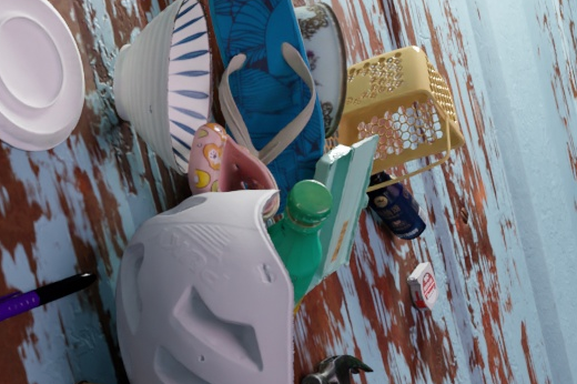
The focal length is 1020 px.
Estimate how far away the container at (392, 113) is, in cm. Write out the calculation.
Endpoints: (330, 140), (450, 92)
True size ≈ 16.7 cm
Size in pixels = √((450 − 330)² + (140 − 92)²) = 129 px
Depth = focal length × true size / size in pixels = 1020 × 16.7 / 129 = 132.0 cm
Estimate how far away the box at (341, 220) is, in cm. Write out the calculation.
Endpoints: (343, 145), (318, 283)
True size ≈ 17.0 cm
Size in pixels = √((343 − 318)² + (283 − 145)²) = 140 px
Depth = focal length × true size / size in pixels = 1020 × 17.0 / 140 = 123.9 cm
